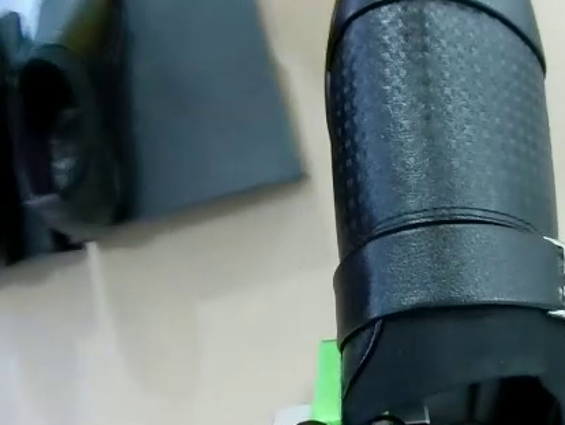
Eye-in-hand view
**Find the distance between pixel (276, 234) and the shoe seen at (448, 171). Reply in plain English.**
Around 32.6 cm.

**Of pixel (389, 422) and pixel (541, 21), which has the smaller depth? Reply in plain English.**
Pretty sure it's pixel (389, 422).

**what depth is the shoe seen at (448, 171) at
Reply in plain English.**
Around 12.1 cm.

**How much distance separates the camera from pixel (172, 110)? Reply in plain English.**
Approximately 40.3 cm.

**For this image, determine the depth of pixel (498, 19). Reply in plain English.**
Pixel (498, 19) sits about 13.4 cm away.

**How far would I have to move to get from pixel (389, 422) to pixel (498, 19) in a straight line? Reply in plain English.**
They're about 11.9 cm apart.

